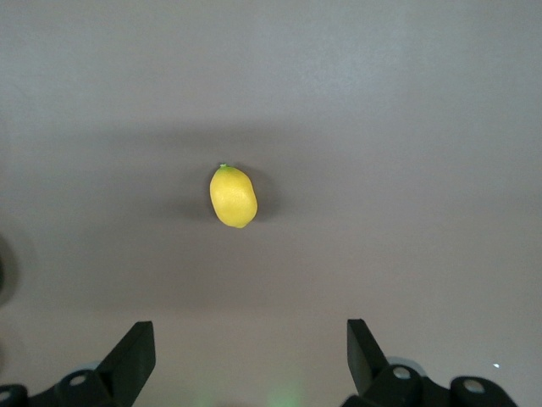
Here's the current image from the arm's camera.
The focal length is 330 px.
Measure the sideways offset of the lemon at (232, 191) from the jaws.
A) right 4.1cm
B) left 4.1cm
B)
up/down in my cam frame to face the lemon at (232, 191)
A) up
B) down
A)
Along the approach axis only, how far from the fingertips to the lemon at (232, 191)?
A) 16.8cm
B) 49.2cm
C) 28.8cm
D) 84.2cm
C)
